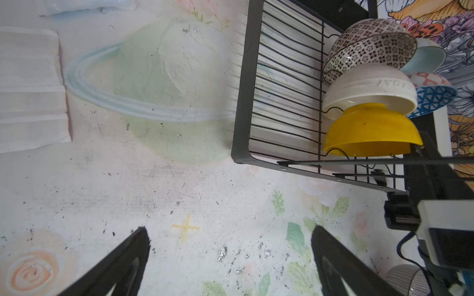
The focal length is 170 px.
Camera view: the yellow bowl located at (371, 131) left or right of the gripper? right
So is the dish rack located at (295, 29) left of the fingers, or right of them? right
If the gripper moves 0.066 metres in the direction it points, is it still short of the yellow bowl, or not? Yes
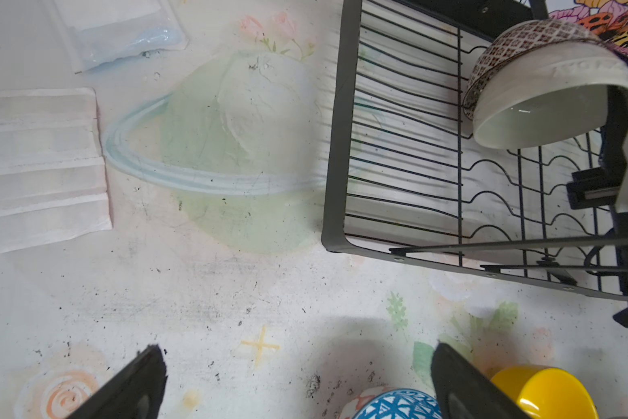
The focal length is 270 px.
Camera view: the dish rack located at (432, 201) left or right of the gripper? right
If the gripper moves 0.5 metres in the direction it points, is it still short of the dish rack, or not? No
